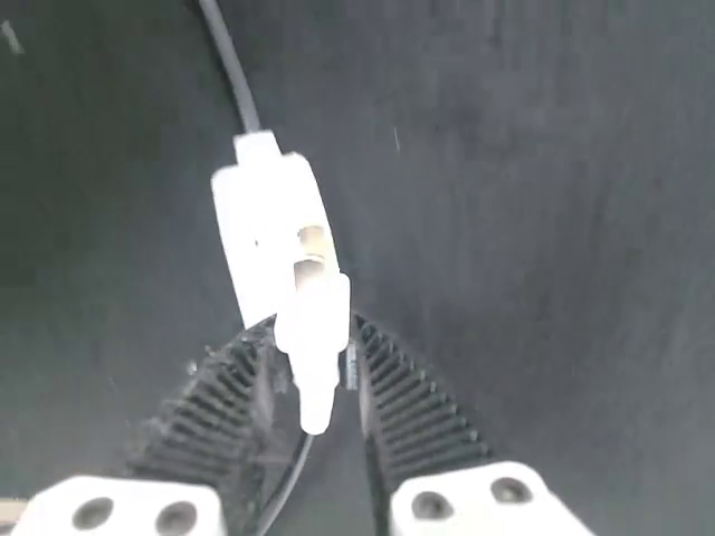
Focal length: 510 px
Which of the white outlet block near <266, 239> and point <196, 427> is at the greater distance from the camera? The white outlet block near <266, 239> lies farther out.
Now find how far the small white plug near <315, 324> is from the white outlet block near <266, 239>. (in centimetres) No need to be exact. I'd say 2 cm.
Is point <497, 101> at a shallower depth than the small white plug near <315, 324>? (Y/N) N.
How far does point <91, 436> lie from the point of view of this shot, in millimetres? It's roughly 169 mm from the lens.
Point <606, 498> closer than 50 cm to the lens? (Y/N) Y.
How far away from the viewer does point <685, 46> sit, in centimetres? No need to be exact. About 16 cm.
